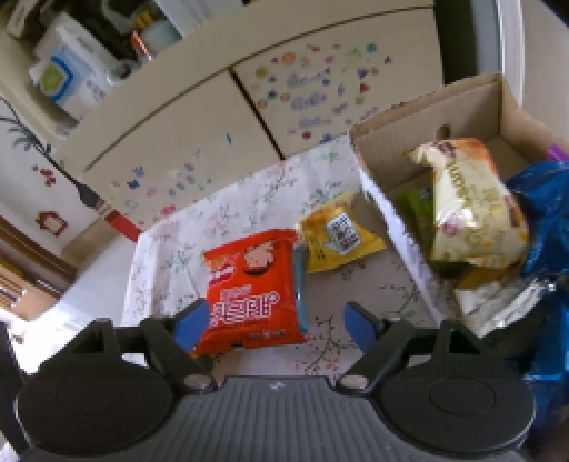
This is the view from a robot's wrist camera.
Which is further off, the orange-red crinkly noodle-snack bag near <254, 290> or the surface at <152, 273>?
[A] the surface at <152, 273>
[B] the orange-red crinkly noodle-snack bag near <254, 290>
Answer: [A]
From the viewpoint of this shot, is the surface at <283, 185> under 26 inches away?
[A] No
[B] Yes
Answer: [B]
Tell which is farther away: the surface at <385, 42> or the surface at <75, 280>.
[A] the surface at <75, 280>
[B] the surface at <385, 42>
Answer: [A]
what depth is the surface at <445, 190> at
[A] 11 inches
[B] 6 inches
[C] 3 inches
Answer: [B]
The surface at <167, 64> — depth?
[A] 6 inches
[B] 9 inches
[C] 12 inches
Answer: [B]
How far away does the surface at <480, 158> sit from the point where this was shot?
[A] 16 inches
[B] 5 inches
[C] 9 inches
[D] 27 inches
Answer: [B]
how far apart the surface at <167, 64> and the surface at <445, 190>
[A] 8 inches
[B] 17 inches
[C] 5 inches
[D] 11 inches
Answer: [D]
